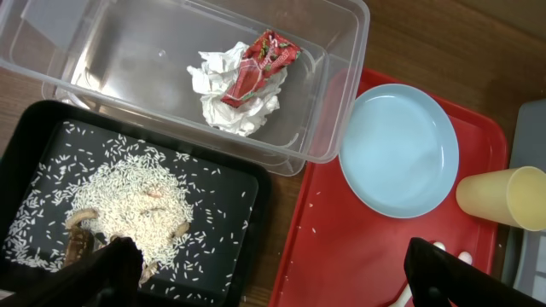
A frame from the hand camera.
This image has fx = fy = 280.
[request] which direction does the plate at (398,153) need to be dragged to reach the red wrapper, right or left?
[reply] Left.
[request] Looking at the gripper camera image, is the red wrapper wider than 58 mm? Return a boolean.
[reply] False
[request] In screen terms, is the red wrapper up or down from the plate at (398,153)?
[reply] Up.
